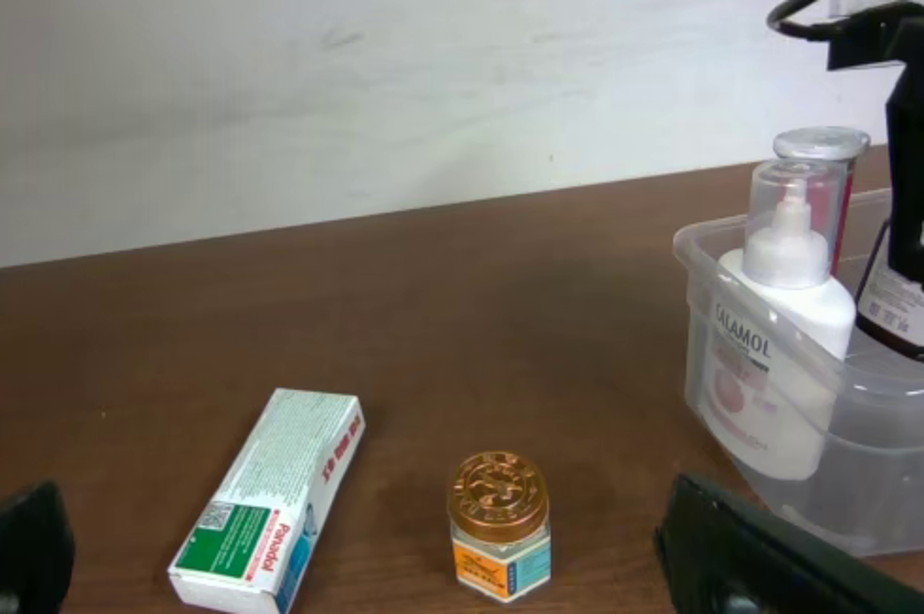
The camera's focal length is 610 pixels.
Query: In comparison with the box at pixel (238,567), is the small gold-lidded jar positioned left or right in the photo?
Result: right
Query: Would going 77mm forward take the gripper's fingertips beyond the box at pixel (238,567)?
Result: no
